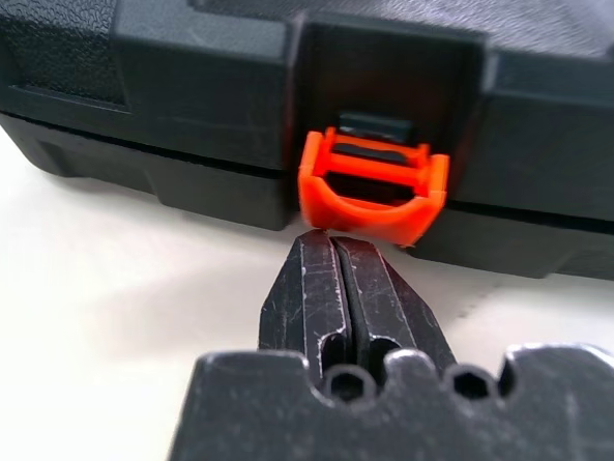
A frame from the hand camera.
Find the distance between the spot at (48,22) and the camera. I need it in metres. 0.08 metres
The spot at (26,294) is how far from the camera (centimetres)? 11 centimetres
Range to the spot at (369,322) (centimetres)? 6 centimetres
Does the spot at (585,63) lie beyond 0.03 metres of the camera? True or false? True
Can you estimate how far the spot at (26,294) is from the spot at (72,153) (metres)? 0.04 metres
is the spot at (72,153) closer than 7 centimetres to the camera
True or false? False
